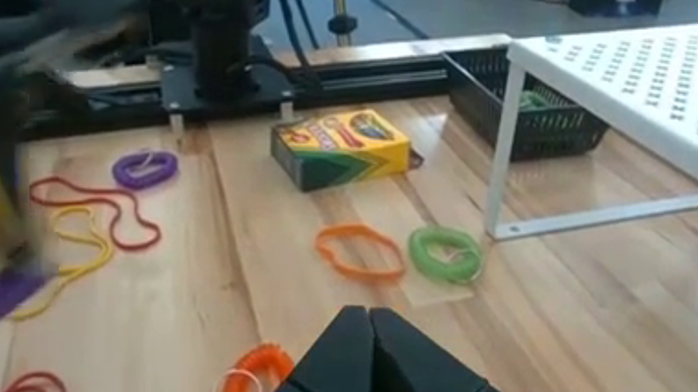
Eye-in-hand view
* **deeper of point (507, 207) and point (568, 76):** point (507, 207)
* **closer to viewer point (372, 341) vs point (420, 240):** point (372, 341)
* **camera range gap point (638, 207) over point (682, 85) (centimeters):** 15.9
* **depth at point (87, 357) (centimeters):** 31.7
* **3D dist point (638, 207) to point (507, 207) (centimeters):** 9.8
